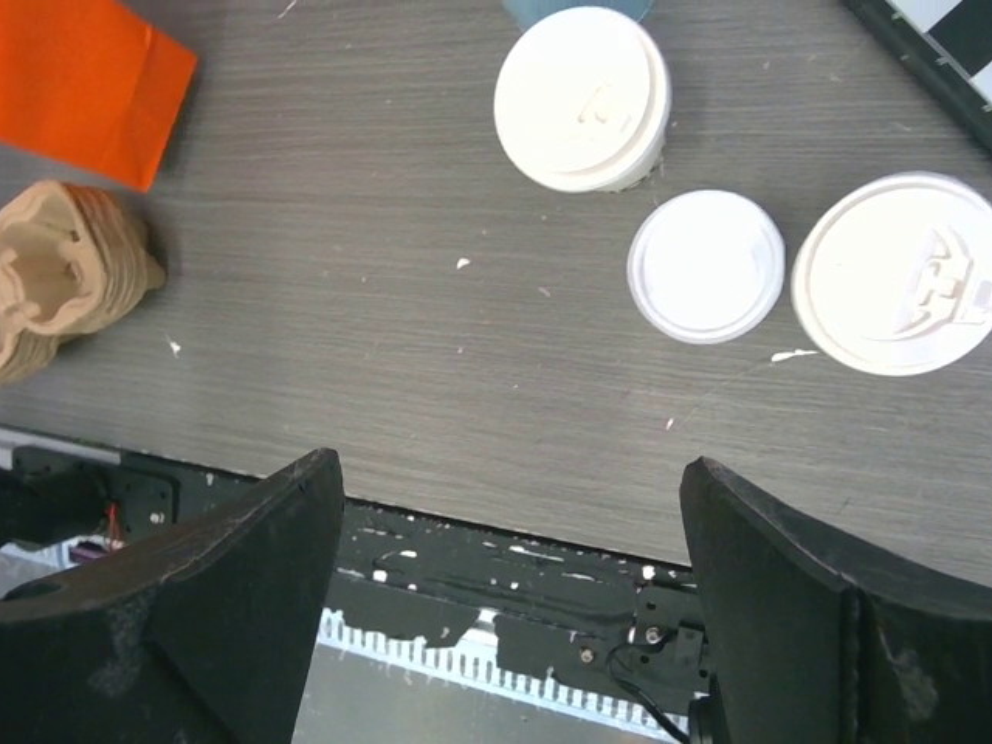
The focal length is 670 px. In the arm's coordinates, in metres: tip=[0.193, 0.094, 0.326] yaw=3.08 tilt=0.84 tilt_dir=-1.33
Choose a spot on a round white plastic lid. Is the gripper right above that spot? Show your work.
Round white plastic lid: at (902, 275)
Where the gripper would land: (666, 371)
Error right in the picture ≈ 0.115 m
Error up in the picture ≈ 0.053 m
Picture right, in the arm's axes = (cos(yaw), sin(yaw)) = (cos(3.08), sin(3.08)) = (-0.998, 0.062)
Picture up, in the arm's axes = (-sin(yaw), cos(yaw)) = (-0.062, -0.998)
Move = error right * picture right + error up * picture up = 0.115 * (-0.998, 0.062) + 0.053 * (-0.062, -0.998) = (-0.118, -0.046) m
Goal = tip + move = (0.193, 0.094) + (-0.118, -0.046) = (0.075, 0.048) m
Length of the move = sqrt((-0.118)^2 + (-0.046)^2) = 0.127 m
Lined up (within 0.02 m)? 0.127 >= 0.02, so no
